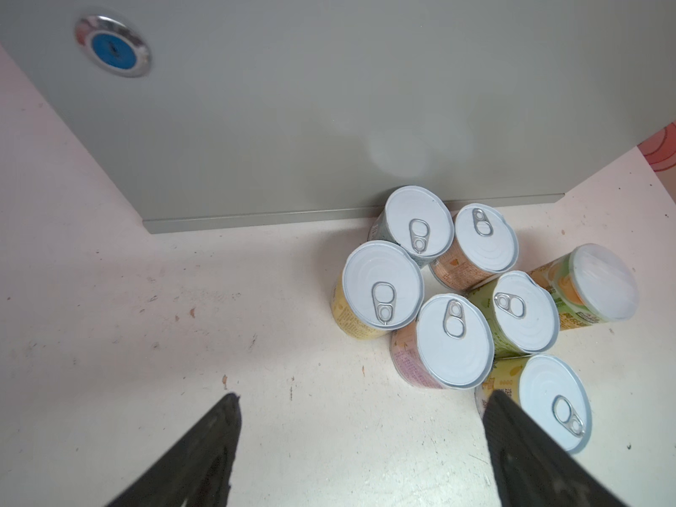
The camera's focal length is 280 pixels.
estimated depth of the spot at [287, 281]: 29.3 cm
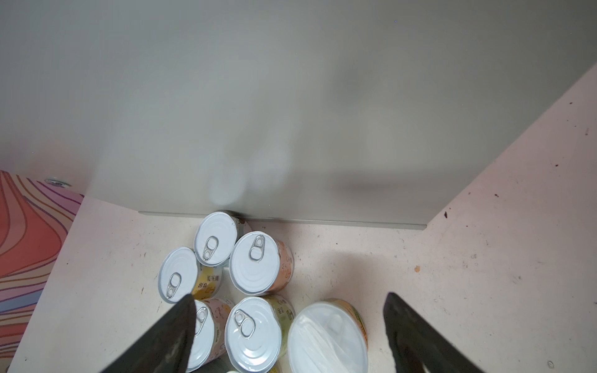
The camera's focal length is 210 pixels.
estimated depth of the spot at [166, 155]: 16.8 cm
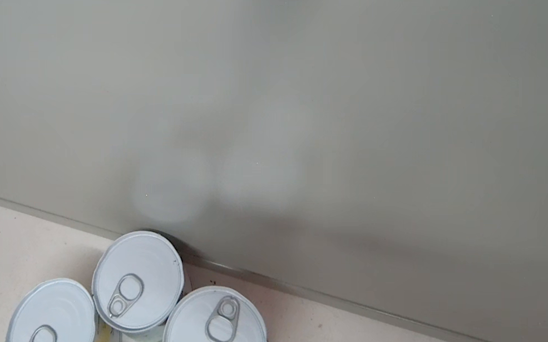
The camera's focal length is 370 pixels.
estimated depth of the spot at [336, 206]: 20.8 cm
